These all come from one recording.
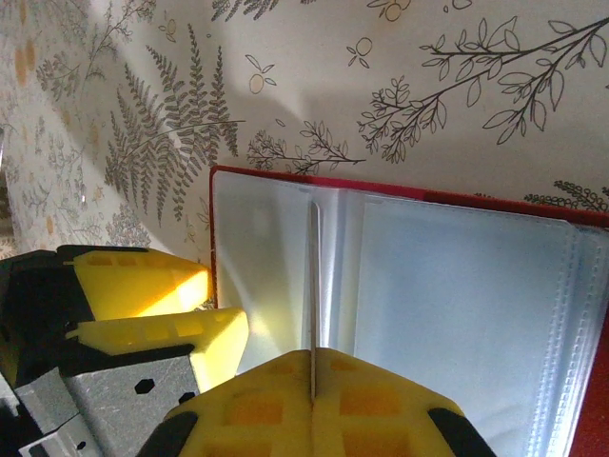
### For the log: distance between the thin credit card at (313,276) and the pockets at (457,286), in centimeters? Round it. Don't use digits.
Five centimetres.

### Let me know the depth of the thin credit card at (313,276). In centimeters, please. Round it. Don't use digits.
Thirteen centimetres.

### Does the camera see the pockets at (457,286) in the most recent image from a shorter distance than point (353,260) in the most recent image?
Yes.

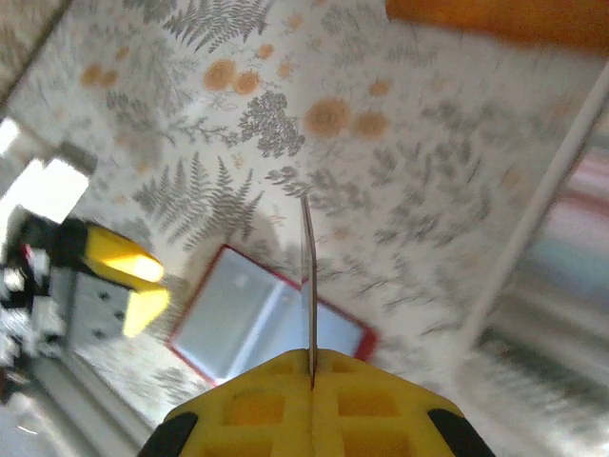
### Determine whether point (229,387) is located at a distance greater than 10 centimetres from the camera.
No.

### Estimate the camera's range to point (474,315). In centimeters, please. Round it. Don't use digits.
Twenty-one centimetres.

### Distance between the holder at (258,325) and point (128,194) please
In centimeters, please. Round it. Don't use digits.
Twenty-two centimetres.

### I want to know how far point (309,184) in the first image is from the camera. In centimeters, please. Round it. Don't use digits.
Fourteen centimetres.

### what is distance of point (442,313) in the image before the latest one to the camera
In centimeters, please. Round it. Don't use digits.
Ten centimetres.

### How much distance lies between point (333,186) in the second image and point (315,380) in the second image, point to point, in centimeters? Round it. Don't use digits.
Twenty-five centimetres.

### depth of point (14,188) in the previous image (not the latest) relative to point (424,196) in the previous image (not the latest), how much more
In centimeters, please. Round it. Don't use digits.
Thirty-five centimetres.

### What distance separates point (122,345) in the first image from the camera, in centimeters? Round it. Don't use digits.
Twelve centimetres.

